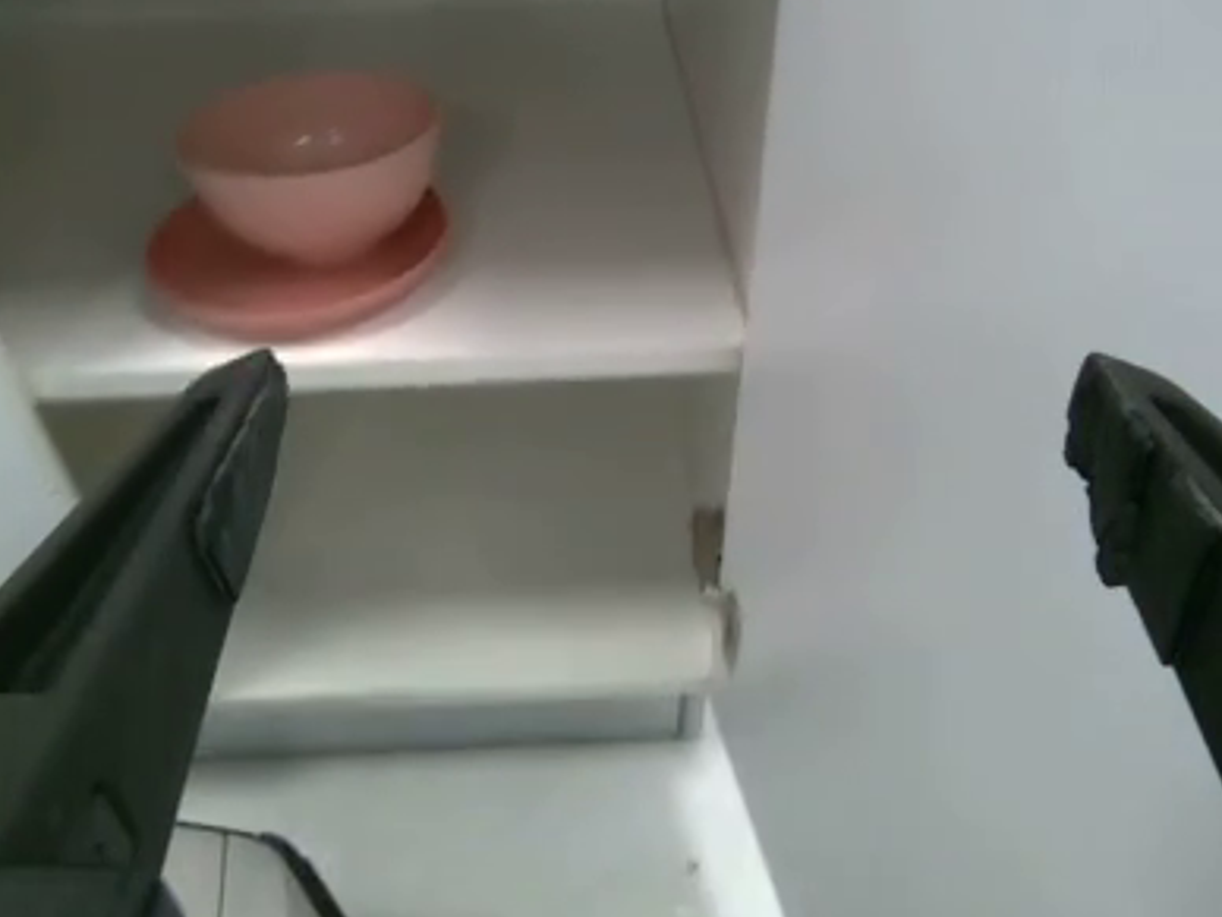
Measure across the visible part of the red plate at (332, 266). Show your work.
Actual size: about 15.3 cm
Opposite edges: (149, 271), (436, 264)
Size in pixels = sqrt((436 - 149)^2 + (271 - 264)^2) = 287 px
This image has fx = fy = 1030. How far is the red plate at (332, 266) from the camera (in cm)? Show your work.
Distance from the camera = focal length * actual size / size in pixels = 1030 * 15.3 / 287 = 54.9 cm
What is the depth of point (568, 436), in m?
0.813
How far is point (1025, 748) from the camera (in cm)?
31.1
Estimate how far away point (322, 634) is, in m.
0.717
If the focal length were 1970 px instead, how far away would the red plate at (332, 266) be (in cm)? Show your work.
Distance from the camera = focal length * actual size / size in pixels = 1970 * 15.3 / 287 = 105.0 cm
